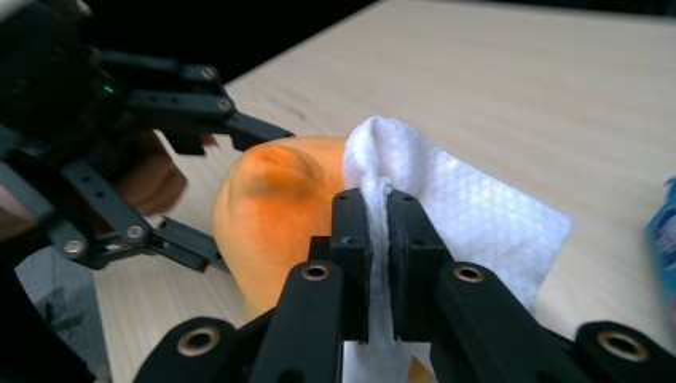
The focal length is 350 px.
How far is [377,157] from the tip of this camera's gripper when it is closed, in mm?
22

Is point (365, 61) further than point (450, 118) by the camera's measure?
Yes

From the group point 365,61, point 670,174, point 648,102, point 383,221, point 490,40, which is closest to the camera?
point 383,221

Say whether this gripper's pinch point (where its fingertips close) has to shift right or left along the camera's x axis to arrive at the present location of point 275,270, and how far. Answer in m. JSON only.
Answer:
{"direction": "left", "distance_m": 0.028}

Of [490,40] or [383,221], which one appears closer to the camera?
[383,221]

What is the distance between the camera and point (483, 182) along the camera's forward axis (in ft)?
0.462

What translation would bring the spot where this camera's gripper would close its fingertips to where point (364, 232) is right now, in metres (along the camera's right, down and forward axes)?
(-0.003, 0.003, -0.034)

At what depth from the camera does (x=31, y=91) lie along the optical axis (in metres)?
0.144

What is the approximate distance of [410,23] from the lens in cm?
53.4

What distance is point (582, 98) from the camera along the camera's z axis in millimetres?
315

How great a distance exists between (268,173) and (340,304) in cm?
6.4

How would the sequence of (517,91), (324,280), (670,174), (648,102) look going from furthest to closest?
1. (517,91)
2. (648,102)
3. (670,174)
4. (324,280)

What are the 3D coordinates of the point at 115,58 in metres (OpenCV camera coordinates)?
(-0.110, -0.066, 0.170)

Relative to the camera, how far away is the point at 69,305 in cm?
121.7

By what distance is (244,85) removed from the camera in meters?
0.523

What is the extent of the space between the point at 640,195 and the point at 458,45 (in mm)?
289

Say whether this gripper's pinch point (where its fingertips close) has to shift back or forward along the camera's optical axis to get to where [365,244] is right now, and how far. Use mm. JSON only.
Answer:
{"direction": "back", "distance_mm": 39}

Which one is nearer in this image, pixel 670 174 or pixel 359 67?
pixel 670 174

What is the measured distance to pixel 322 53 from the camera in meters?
0.534

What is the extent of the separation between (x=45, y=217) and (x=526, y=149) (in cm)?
31.5

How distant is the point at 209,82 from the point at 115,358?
21.0cm

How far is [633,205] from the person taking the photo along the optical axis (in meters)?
0.228

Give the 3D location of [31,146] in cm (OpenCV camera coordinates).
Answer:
(-13.0, -1.9, 14.5)

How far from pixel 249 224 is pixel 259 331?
5.1 centimetres

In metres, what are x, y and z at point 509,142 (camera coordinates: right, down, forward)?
(0.148, -0.042, 0.298)

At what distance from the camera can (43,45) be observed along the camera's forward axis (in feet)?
0.468

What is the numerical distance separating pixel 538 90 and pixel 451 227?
280 millimetres
